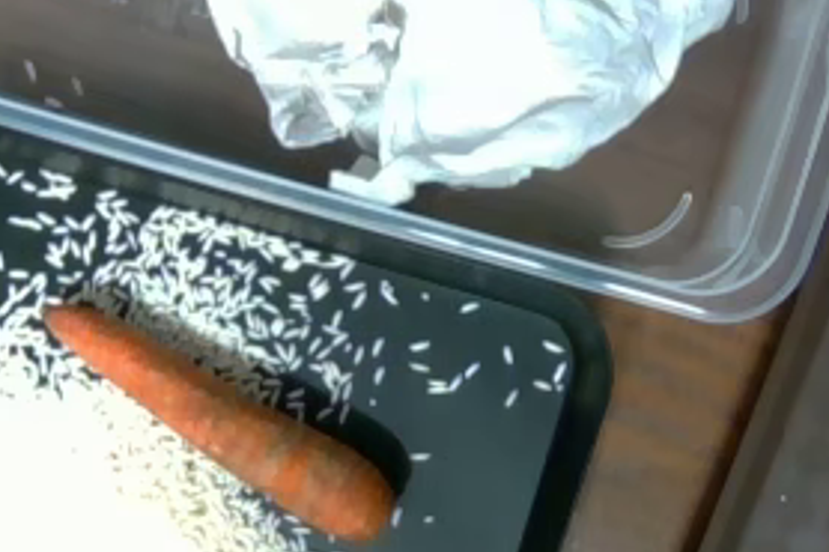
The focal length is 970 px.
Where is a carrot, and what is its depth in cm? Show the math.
Location: (287, 460)
Opposite edges: (52, 331), (388, 518)
Size in the image = sqrt((388 - 52)^2 + (518 - 331)^2) = 385 px
True size: about 12.6 cm
Distance = focal length * true size / size in the image = 970 * 12.6 / 385 = 31.7 cm
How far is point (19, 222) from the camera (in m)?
0.33
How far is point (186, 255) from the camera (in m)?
0.32
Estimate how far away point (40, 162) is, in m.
0.33
